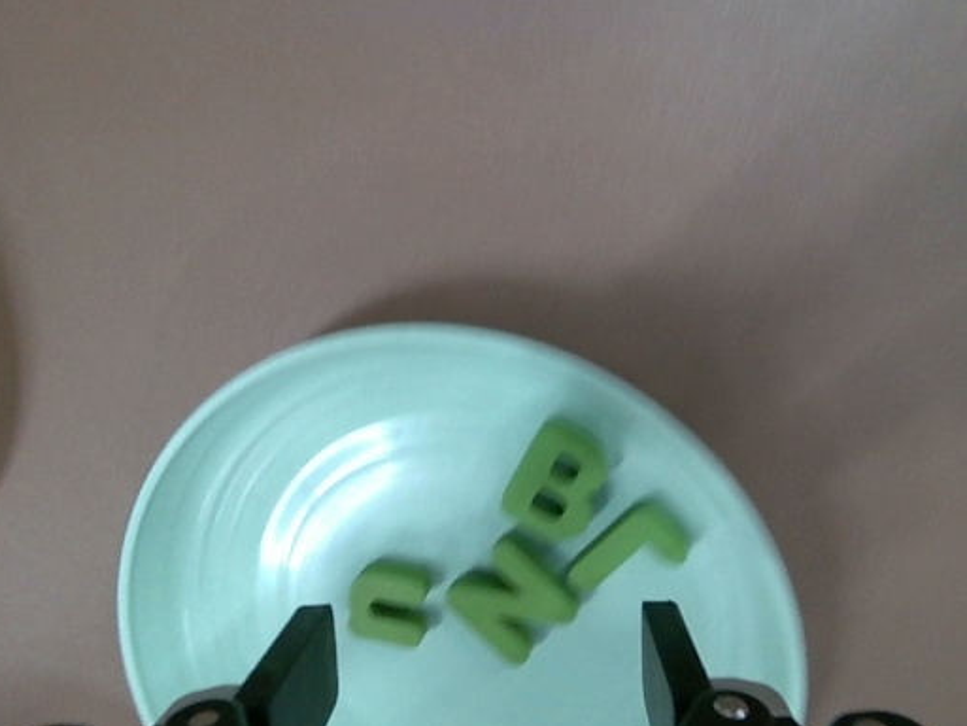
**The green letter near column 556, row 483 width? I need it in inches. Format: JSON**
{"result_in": 0.9}

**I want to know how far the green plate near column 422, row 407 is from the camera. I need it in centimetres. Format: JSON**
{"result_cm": 22.2}

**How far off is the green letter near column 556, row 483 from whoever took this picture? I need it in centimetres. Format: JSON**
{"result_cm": 21.6}

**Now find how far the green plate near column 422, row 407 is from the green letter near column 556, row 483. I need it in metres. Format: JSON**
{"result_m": 0.046}

